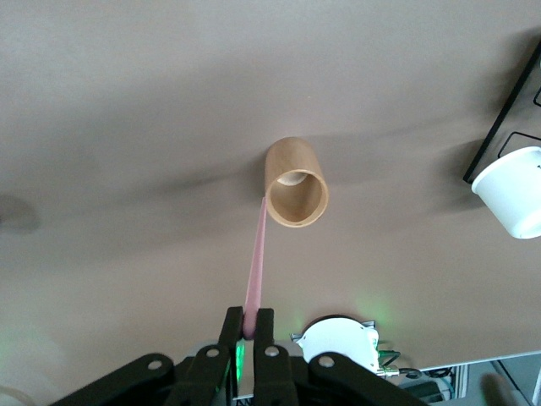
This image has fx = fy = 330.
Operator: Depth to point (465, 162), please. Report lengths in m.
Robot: That's 0.526 m.
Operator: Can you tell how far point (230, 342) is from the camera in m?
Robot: I'd estimate 0.128 m.
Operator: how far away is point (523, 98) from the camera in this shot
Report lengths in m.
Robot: Point (523, 98) sits about 0.471 m away.
